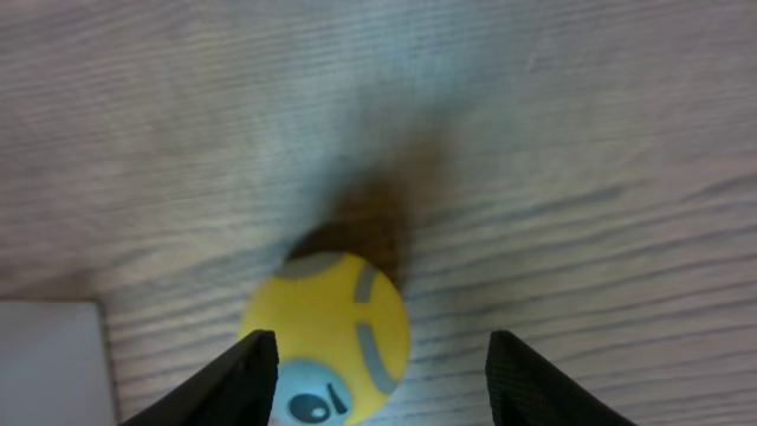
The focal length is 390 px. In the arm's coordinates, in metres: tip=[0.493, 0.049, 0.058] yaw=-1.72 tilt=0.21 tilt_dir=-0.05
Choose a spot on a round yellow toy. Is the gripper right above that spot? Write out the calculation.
Round yellow toy: pixel (329, 307)
Where the gripper would land: (377, 299)
Offset right in the image ≈ -0.014 m
Offset up in the image ≈ 0.000 m
Image right, in the arm's axes = (cos(yaw), sin(yaw)) = (cos(-1.72), sin(-1.72)) = (-0.149, -0.989)
Image up, in the arm's axes = (-sin(yaw), cos(yaw)) = (0.989, -0.149)
Move = offset right × image right + offset up × image up = -0.014 × (-0.149, -0.989) + 0.000 × (0.989, -0.149) = (0.002, 0.014) m
Target = tip + move = (0.493, 0.049) + (0.002, 0.014) = (0.495, 0.063) m
Length of the move = √(0.002² + 0.014²) = 0.014 m
Lined up (within 0.02 m)? 0.014 < 0.02, so yes
